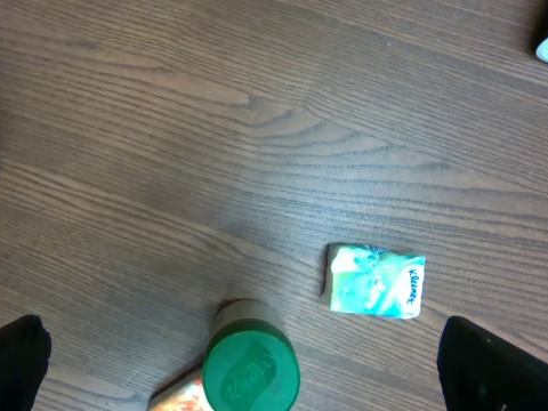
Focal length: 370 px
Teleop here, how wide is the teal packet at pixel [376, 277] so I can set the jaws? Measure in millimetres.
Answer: around 53mm
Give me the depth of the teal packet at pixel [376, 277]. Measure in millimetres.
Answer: around 294mm
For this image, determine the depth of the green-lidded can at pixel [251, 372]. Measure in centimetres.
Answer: around 23.9cm
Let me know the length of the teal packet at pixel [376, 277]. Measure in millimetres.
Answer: around 75mm
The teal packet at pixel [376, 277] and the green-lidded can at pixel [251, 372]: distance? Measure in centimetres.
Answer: around 12.7cm
